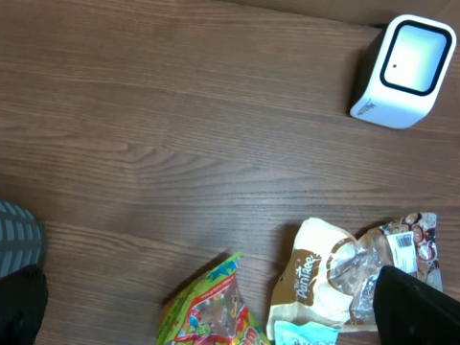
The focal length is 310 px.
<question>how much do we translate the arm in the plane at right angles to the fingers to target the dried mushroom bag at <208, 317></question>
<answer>0.003 m right; 0.227 m down</answer>
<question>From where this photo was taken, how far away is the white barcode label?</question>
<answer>0.378 m</answer>
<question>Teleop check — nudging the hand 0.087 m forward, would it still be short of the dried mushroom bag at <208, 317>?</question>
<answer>Yep</answer>
